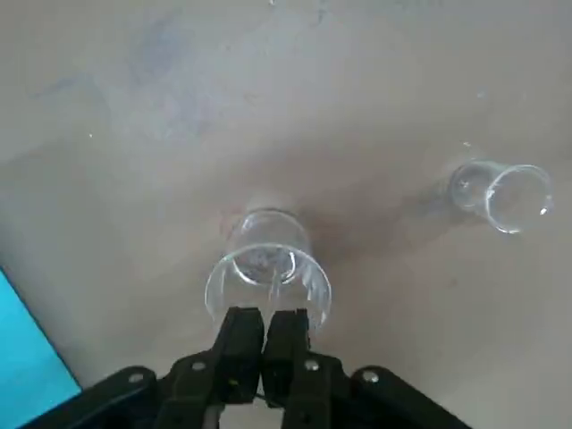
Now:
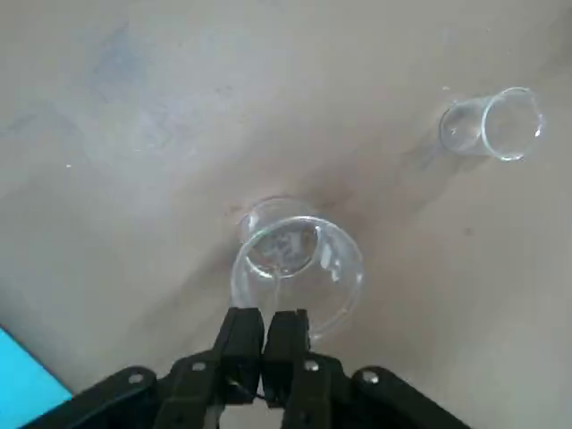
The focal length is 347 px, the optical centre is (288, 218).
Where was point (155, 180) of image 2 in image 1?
[167, 167]
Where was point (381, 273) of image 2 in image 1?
[358, 303]
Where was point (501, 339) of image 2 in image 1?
[460, 393]
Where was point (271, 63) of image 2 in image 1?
[300, 83]
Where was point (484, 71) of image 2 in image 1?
[509, 136]
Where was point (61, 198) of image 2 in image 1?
[77, 163]
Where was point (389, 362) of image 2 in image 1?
hidden
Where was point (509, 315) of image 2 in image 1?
[473, 373]
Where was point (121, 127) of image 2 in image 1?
[146, 111]
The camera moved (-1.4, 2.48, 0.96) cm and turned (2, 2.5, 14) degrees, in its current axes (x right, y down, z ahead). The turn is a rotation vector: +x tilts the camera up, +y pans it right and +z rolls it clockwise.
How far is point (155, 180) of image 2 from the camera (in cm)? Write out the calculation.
In image 1: (167, 167)
Lens distortion: small
Corrected for the turn = (167, 167) rotated by (-2, -2.5, -14) degrees = (143, 211)
Disparity in y = 211 - 180 = 31 px
Pixels from centre = 211 - 218 = -7 px
Depth = (focal length * move down - pixels from centre * move ahead) / disparity = (347 * 2.48 - (-7) * 0.96) / 31 = (860.56 - (-6.72)) / 31 = 867.28 / 31 = 28.0 cm
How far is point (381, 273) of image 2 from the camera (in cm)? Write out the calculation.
In image 1: (358, 303)
Lens distortion: small
Corrected for the turn = (358, 303) rotated by (-2, -2.5, -14) degrees = (363, 297)
Disparity in y = 297 - 273 = 24 px
Pixels from centre = 297 - 218 = 79 px
Depth = (focal length * move down - pixels from centre * move ahead) / disparity = (347 * 2.48 - 79 * 0.96) / 24 = (860.56 - 75.84) / 24 = 784.72 / 24 = 32.7 cm
